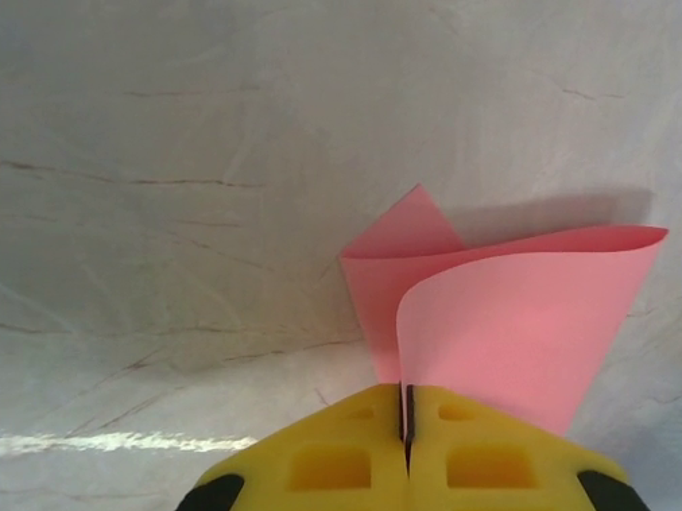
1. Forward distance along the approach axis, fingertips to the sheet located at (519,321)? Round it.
Something like 3 cm.
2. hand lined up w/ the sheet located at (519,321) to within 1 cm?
No.
